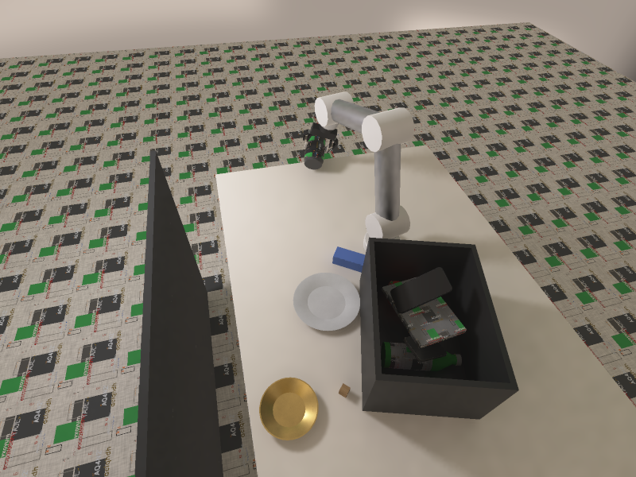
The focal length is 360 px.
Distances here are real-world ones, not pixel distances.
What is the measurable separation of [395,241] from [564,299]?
177.3 centimetres

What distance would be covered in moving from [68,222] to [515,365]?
2.725 meters

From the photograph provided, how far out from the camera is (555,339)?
107.2cm

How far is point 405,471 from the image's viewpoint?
83.6 cm

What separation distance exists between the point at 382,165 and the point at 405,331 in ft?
1.619

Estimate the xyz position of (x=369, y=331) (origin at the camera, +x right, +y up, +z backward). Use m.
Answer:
(0.127, -0.232, -0.892)

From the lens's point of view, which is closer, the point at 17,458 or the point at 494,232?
the point at 494,232

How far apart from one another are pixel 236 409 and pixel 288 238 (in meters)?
0.956

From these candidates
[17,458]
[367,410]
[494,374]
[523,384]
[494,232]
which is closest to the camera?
[494,374]

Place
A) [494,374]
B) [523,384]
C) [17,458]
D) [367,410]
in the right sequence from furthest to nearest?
[17,458] → [523,384] → [367,410] → [494,374]

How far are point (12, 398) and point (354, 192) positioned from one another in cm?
187.7

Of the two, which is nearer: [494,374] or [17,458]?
[494,374]

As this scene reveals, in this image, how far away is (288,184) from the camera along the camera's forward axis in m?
1.492

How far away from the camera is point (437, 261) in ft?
3.481

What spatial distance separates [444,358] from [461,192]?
0.784 metres

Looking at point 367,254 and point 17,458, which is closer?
point 367,254

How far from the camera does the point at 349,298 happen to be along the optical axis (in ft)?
3.702

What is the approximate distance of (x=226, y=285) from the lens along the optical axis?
2.165m

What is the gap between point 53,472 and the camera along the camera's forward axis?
59.94 inches

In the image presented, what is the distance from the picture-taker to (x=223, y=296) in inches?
83.35

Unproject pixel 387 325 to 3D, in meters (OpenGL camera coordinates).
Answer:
(0.209, -0.261, -1.078)

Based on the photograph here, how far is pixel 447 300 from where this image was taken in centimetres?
114.4

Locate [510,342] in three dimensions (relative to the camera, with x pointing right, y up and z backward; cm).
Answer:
(56.9, -30.6, -106.0)
